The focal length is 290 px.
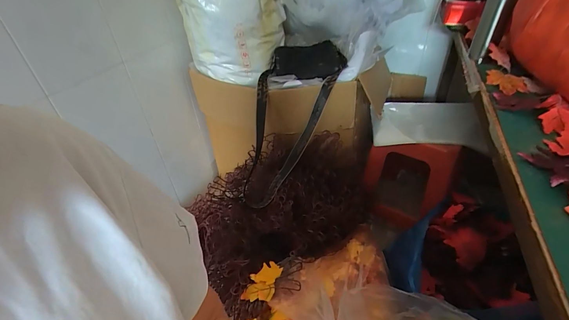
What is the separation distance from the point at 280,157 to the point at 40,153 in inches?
34.03

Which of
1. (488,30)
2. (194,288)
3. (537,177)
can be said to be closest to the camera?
(194,288)

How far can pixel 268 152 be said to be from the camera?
103.8cm

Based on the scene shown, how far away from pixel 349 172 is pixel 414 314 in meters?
0.673

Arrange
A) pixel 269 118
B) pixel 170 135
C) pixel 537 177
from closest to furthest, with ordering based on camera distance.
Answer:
pixel 537 177 < pixel 269 118 < pixel 170 135

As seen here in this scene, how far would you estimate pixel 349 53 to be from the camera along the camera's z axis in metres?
1.016

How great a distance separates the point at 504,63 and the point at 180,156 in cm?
150.4

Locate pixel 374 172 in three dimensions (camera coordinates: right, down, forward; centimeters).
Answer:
(36.1, 5.1, 116.1)

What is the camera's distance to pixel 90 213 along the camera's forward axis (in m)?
0.171

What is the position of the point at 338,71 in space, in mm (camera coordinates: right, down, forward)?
(185, -304, 993)

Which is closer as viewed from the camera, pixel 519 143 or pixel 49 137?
pixel 49 137

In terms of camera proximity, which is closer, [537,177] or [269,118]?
[537,177]

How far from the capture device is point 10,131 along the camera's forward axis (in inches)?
6.27

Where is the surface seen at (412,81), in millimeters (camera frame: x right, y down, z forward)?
(588, -358, 1324)

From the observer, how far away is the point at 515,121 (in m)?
0.549

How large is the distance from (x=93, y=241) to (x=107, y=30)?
924mm

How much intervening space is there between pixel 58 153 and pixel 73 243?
53 mm

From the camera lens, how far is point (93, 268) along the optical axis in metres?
0.170

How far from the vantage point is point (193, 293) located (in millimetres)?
271

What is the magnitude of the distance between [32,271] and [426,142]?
3.238 ft

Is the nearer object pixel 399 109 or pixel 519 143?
pixel 519 143

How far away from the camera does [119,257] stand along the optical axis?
0.598 feet

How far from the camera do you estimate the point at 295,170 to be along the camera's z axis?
1166mm
